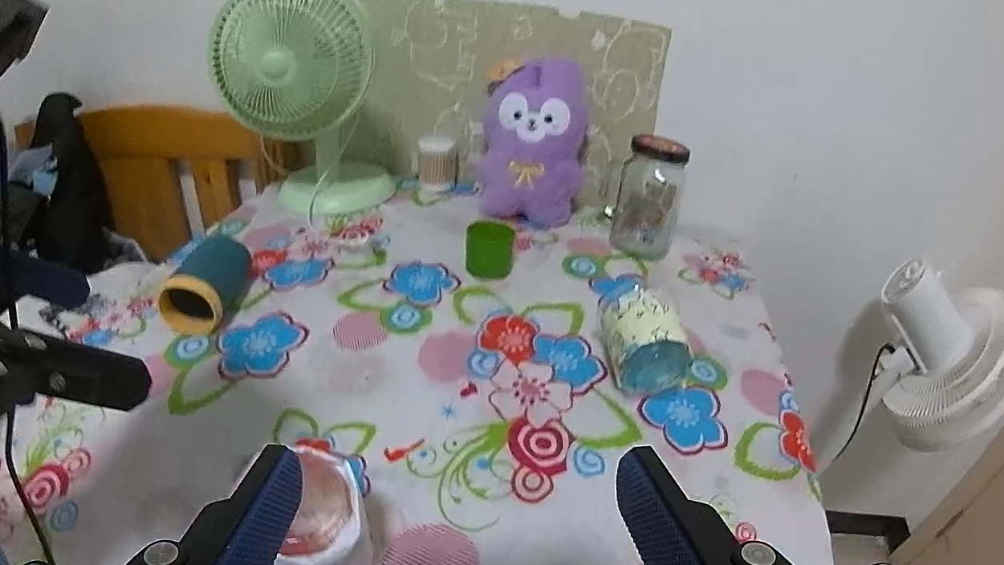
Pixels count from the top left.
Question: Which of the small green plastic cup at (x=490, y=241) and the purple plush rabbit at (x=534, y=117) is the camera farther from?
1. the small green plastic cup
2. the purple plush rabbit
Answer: 2

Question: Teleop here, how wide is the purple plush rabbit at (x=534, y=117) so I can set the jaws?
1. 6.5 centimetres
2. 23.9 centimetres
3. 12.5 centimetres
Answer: 3

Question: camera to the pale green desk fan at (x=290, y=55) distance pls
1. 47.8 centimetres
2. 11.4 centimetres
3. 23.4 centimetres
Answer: 1

